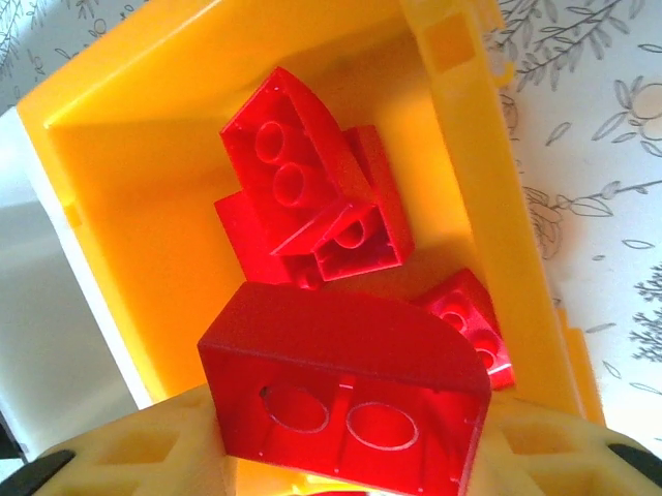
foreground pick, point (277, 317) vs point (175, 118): point (277, 317)
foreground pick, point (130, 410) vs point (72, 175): point (72, 175)
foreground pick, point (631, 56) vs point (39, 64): point (631, 56)
